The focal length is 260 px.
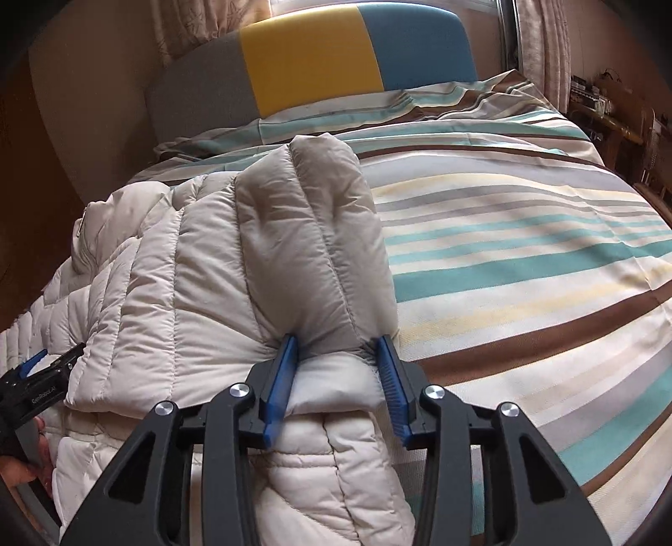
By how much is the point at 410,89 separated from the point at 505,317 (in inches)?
29.01

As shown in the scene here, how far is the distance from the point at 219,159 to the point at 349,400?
619 millimetres

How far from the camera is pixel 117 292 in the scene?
0.125 meters

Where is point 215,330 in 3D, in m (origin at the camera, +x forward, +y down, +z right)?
(0.117, 0.025, -0.060)

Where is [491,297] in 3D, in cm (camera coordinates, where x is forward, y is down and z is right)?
(12.1, 0.9, 8.2)

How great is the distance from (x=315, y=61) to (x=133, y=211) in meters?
0.656

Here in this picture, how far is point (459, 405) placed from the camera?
68 mm

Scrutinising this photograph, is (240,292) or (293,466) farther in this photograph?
(240,292)

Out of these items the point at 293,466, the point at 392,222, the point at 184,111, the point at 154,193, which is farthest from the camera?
the point at 184,111

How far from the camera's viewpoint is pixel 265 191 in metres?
0.135

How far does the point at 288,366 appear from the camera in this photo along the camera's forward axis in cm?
10.1

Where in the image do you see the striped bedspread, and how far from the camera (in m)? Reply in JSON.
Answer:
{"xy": [525, 235], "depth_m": 0.141}

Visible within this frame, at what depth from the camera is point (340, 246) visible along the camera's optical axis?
123 mm

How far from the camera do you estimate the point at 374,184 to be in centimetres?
19.7

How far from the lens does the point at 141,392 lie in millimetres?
90

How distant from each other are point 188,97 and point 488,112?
2.824 feet

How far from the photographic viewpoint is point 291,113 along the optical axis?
59.9 cm

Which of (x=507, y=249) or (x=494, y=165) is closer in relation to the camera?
(x=507, y=249)
